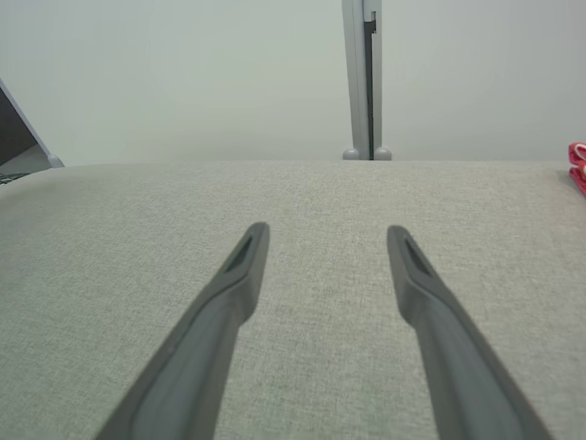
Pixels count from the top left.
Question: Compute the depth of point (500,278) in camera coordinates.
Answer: Roughly 190 mm

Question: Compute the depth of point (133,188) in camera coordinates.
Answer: Roughly 413 mm

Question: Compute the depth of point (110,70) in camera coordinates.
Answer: Roughly 745 mm

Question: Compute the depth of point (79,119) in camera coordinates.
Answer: Roughly 882 mm

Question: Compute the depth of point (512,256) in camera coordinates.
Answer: Roughly 202 mm

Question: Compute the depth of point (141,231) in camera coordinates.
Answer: Roughly 316 mm

